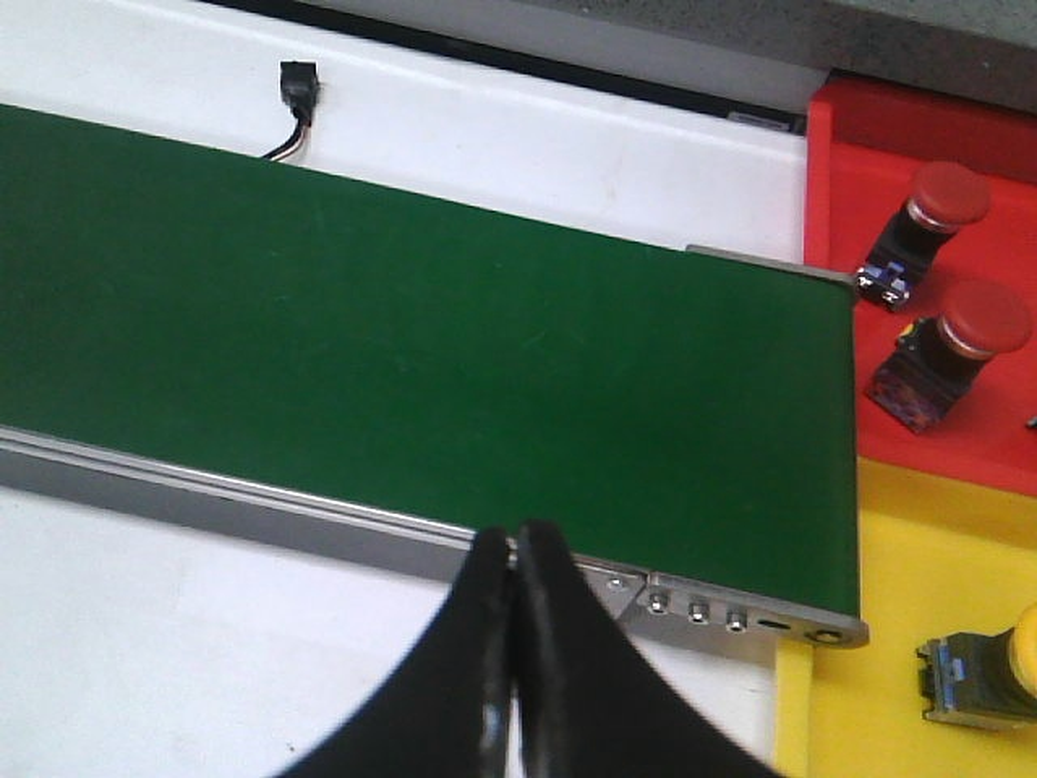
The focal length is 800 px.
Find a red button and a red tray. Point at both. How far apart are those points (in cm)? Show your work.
Red button: pixel (951, 195), depth ≈ 37.7 cm
Red tray: pixel (872, 130), depth ≈ 48.5 cm
Difference across the image ≈ 6.4 cm
Depth difference = 48.5 - 37.7 = 10.8 cm
Distance = sqrt(difference across the image^2 + depth difference^2) = sqrt(6.4^2 + 10.8^2) = 12.6 cm
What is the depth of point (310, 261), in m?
0.337
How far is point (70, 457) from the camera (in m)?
0.291
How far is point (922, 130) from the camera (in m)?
0.477
